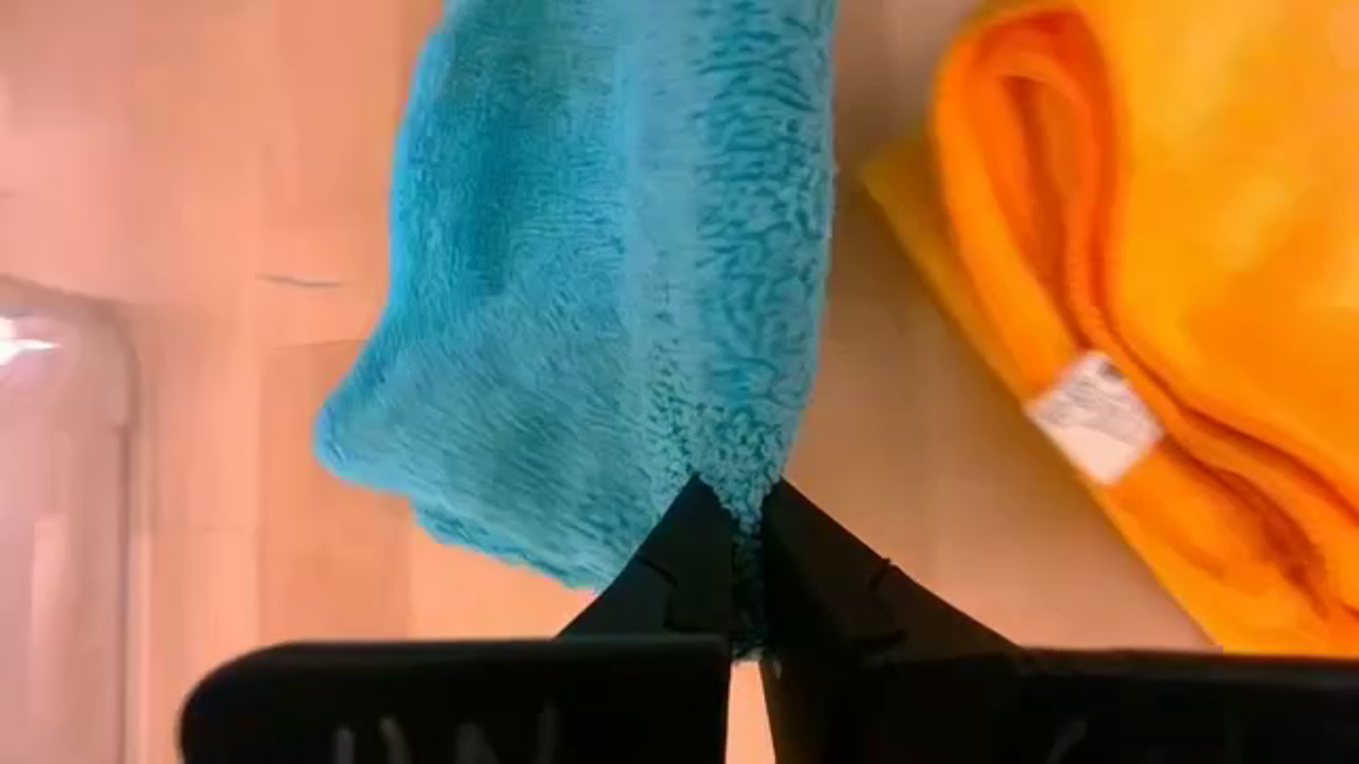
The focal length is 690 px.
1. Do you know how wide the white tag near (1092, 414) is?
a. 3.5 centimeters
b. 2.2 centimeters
b. 2.2 centimeters
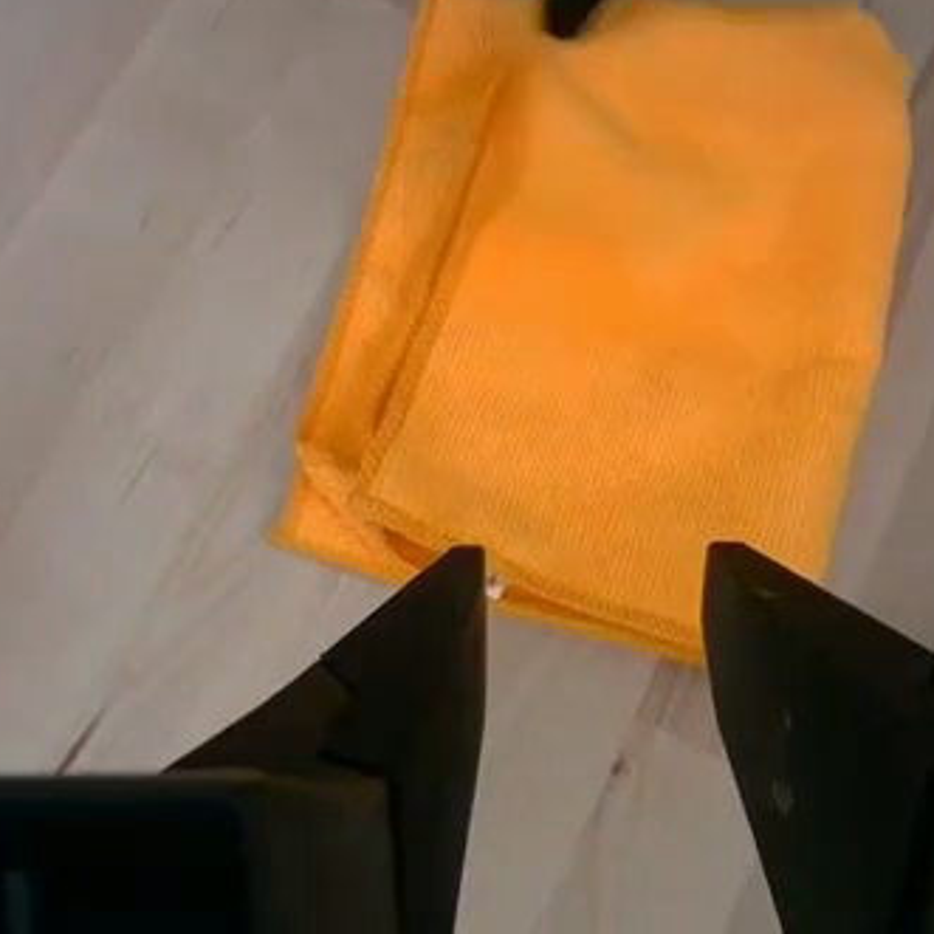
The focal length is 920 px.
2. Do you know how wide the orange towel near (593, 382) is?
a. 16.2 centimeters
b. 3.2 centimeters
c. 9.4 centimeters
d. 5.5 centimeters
a. 16.2 centimeters
